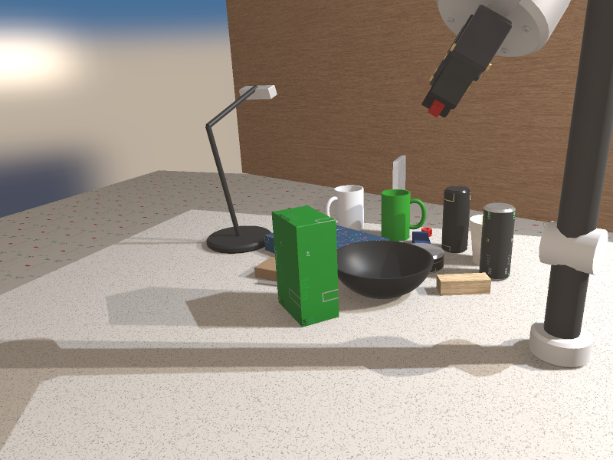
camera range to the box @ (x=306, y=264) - 701 millimeters.
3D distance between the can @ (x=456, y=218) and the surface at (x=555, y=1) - 711 millimeters.
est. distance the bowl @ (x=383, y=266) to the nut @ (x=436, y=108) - 618 millimeters.
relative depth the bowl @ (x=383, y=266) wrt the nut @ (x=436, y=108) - 597 millimeters.
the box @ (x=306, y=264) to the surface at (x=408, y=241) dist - 436 millimeters.
